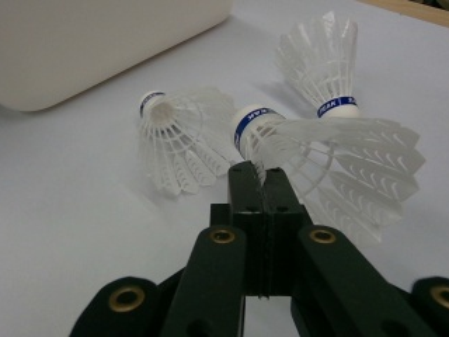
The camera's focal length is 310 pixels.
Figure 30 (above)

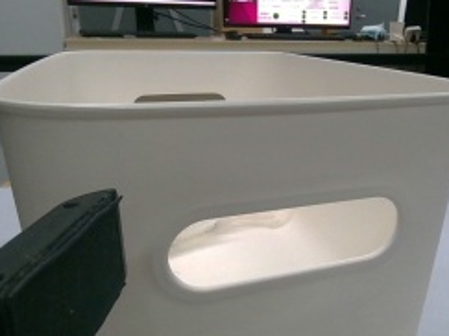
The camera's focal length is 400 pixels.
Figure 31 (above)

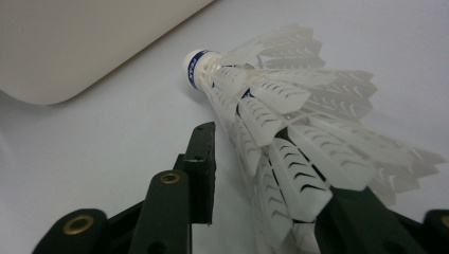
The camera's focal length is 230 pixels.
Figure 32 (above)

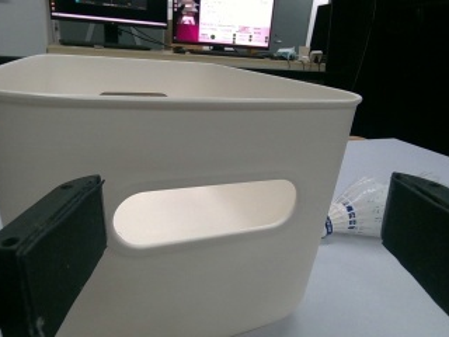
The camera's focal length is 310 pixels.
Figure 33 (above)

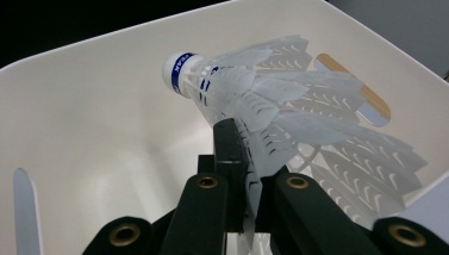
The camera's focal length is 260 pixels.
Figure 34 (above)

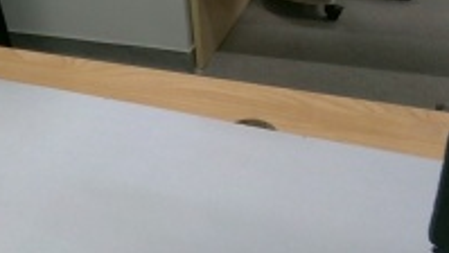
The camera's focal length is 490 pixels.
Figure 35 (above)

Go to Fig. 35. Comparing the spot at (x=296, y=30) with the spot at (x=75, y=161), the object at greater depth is the spot at (x=296, y=30).
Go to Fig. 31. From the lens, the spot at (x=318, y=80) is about 28.9 cm away.
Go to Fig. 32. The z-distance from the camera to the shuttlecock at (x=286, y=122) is 8.5 cm.
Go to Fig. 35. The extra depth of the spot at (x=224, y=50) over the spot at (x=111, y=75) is 123.5 cm.
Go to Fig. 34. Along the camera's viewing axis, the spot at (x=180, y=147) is 28.9 cm out.
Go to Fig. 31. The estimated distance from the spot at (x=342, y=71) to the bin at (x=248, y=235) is 15.7 cm.
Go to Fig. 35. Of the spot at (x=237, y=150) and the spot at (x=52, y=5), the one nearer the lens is the spot at (x=237, y=150).
